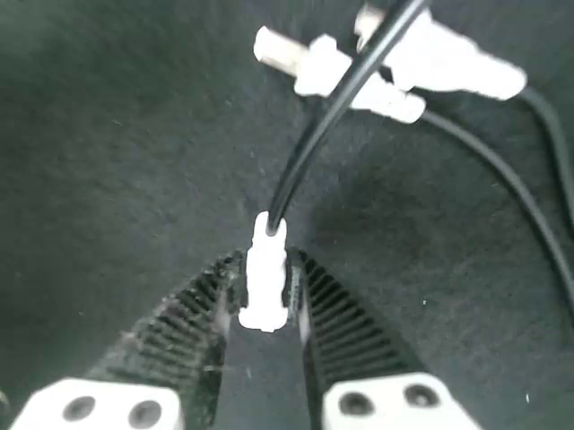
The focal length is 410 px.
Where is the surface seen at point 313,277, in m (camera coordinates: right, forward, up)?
(0.009, 0.119, -0.020)

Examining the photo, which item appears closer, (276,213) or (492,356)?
(276,213)

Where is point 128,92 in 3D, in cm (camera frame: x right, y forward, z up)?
(-5.2, 13.9, 4.0)

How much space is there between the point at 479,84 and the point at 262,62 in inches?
2.67

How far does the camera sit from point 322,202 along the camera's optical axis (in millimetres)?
153

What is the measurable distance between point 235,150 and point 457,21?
0.08 m

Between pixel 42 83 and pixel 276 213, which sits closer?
pixel 276 213

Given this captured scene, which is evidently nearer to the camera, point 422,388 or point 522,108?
point 422,388

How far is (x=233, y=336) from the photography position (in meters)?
0.18

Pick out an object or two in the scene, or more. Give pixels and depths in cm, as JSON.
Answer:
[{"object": "small white plug", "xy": [265, 280], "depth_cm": 12.3}]

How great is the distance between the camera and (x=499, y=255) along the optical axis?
158 millimetres

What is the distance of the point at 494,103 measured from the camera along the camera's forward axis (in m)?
0.13

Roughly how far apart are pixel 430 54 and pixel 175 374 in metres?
0.11

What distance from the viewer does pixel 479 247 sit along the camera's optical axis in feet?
0.52

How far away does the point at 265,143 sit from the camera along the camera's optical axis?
14.4cm

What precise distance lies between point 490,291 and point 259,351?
10.1 cm

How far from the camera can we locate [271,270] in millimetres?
123

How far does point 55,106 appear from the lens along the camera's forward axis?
5.61 inches
